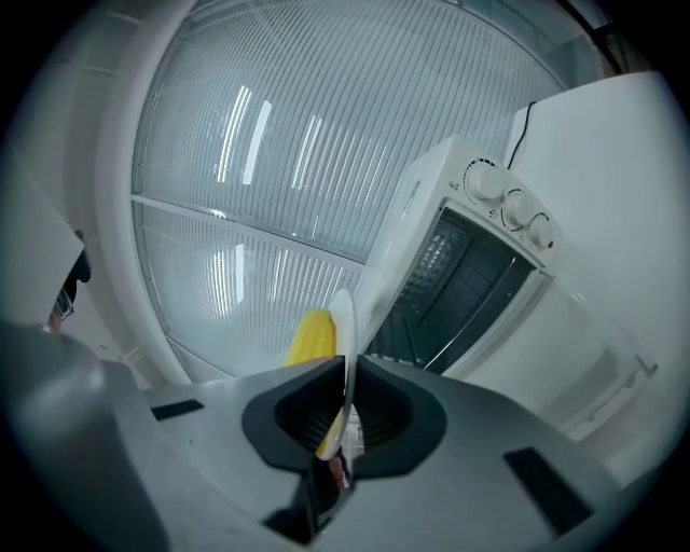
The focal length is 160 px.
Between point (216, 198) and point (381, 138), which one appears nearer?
point (381, 138)

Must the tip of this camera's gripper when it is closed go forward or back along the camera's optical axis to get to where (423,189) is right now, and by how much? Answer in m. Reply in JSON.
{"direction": "forward", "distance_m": 0.071}

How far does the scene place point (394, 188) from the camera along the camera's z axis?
0.409 meters

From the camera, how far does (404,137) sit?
34.7 centimetres

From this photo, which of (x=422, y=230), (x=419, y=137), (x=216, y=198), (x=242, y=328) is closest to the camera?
(x=422, y=230)

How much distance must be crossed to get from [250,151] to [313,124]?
0.683ft

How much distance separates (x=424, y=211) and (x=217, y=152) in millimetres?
662

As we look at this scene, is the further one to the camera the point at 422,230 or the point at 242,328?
the point at 242,328

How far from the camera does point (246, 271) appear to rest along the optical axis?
0.555 m

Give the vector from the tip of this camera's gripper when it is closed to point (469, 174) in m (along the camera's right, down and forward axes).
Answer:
(0.138, -0.162, 0.027)

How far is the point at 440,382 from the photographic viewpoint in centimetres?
6.2

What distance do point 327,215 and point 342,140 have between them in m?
0.212

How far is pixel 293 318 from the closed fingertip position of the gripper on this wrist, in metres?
0.575

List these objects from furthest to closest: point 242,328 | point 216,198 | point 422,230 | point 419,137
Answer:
point 242,328 → point 216,198 → point 419,137 → point 422,230

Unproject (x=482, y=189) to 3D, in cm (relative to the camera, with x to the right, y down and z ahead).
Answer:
(14.1, -9.0, 13.0)

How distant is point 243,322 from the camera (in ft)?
2.205

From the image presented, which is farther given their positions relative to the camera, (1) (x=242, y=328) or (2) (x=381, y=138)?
(1) (x=242, y=328)

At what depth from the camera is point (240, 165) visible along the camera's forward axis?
402 millimetres

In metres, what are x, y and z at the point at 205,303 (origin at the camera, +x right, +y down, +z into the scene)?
(-0.710, 0.142, 0.655)

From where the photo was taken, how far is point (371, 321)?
0.240 meters

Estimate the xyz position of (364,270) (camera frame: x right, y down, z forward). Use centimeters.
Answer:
(4.8, -1.4, 45.1)

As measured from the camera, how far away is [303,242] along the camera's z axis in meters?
0.487

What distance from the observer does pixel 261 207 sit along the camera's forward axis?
1.504ft

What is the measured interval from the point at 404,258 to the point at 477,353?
277mm

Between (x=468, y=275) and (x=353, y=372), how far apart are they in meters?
0.399

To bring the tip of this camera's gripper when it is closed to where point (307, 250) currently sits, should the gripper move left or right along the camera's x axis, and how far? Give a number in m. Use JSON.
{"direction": "left", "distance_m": 0.116}

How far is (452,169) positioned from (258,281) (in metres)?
0.638
